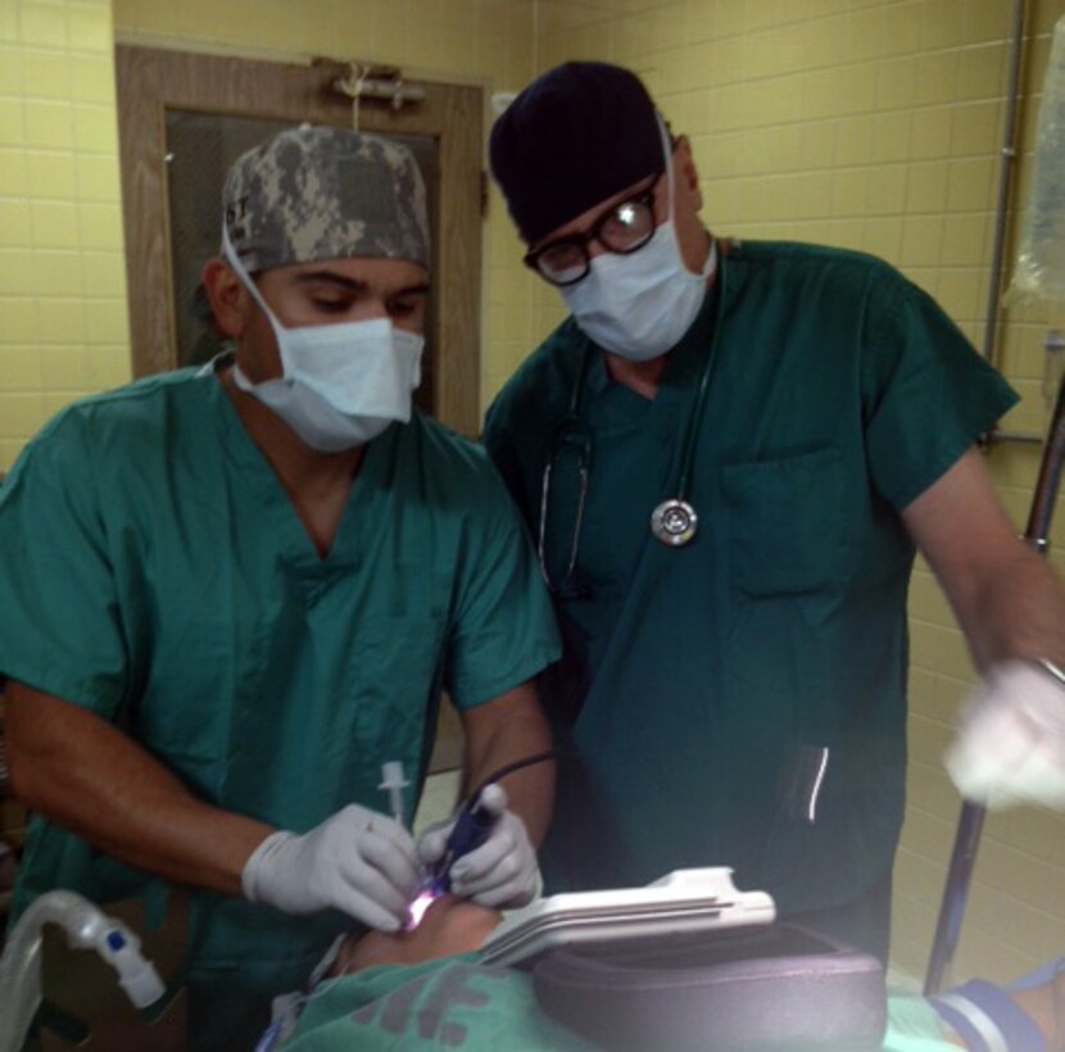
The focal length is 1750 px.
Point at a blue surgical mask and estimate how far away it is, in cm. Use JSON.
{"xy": [642, 291], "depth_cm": 182.2}
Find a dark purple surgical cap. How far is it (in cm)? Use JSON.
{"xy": [574, 144], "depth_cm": 173.3}
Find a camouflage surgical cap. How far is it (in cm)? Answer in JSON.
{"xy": [325, 199], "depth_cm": 165.1}
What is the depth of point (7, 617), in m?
1.612
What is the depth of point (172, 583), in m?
1.650
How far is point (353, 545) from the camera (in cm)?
174.6
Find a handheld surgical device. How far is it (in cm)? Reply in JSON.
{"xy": [463, 838], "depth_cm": 161.0}
